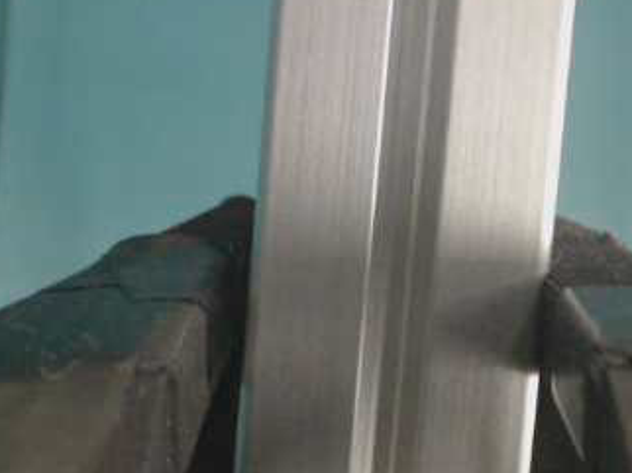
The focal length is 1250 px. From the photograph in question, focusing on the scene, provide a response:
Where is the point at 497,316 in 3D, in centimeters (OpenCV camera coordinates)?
(1.8, 0.8, 12.1)

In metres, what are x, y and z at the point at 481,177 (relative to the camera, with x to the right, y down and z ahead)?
(0.016, -0.006, 0.119)

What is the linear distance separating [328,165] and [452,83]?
0.56 inches

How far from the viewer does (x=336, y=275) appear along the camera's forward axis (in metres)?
0.12

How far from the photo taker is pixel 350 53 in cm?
11.7

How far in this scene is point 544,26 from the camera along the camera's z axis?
0.383 ft

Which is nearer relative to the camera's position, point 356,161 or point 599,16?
point 356,161

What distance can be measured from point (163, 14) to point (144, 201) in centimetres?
7.1

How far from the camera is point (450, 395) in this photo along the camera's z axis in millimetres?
122

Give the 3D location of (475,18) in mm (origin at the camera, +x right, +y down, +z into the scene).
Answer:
(15, -21, 117)

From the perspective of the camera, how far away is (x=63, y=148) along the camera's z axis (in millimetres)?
476

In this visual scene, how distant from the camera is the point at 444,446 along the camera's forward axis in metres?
0.12

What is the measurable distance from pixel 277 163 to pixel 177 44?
0.36 m

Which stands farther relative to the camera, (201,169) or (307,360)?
(201,169)

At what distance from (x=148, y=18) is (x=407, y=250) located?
1.206ft

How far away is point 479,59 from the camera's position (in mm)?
117

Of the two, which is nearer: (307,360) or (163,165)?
(307,360)

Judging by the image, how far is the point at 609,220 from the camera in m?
0.47

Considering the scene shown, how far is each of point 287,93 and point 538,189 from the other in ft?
0.09

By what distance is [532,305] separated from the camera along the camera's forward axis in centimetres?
12.1
